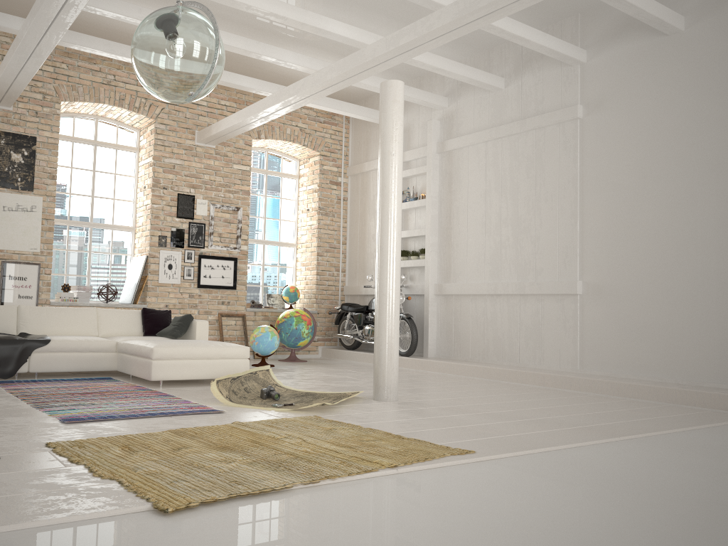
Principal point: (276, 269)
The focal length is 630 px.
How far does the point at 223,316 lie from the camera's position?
10.4 metres

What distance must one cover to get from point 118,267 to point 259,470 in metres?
7.45

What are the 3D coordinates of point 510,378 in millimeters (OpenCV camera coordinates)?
(2970, 1380, 8038)

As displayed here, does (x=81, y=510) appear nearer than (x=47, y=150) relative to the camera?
Yes

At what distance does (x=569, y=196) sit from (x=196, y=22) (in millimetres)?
6451

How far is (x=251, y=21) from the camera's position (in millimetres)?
8717

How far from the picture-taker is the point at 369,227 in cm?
1139

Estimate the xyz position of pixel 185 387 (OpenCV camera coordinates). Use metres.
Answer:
(-0.93, 1.22, 6.53)

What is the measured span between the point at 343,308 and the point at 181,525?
872 centimetres

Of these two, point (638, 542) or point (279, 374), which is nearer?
point (638, 542)

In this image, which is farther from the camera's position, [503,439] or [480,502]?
[503,439]

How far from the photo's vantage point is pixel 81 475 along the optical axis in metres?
3.06

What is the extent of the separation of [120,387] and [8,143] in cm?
433

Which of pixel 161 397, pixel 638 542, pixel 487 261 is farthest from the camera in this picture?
pixel 487 261

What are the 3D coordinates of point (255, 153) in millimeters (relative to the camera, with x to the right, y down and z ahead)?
(-388, -2146, 11673)

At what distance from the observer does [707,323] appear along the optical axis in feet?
22.0

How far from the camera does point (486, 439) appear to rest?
4291 millimetres

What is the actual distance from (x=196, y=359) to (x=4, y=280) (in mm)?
3557

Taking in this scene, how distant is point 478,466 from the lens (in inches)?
142

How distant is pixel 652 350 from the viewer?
23.5ft

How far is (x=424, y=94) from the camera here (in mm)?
9705

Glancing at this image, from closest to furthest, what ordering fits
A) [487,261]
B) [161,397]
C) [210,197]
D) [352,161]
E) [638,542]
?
[638,542] < [161,397] < [487,261] < [210,197] < [352,161]

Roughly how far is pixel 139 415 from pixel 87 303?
4.78 m
